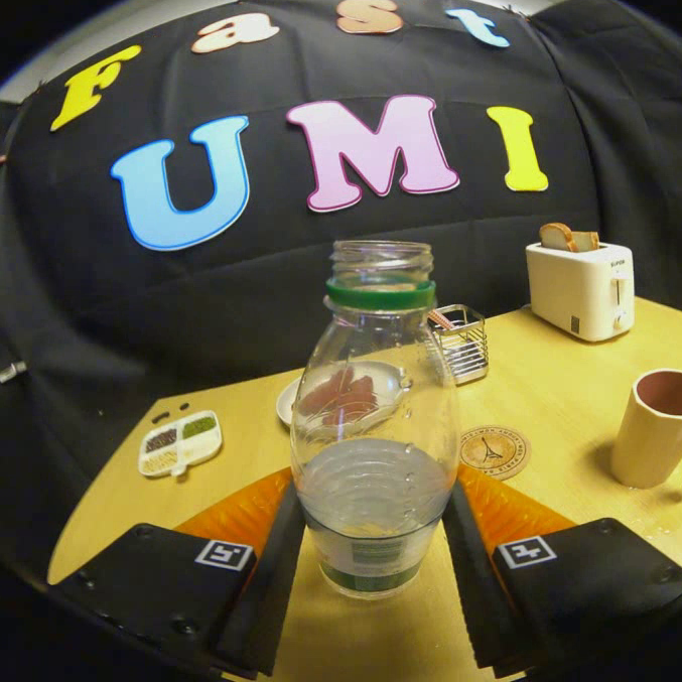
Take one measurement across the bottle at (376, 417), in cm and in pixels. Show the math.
True size ≈ 5.2 cm
Opposite edges: (291, 421), (456, 414)
Size in pixels = √((456 - 291)² + (421 - 414)²) = 165 px
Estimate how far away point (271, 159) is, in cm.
54.7
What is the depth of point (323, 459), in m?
0.09
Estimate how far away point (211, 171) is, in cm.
51.8
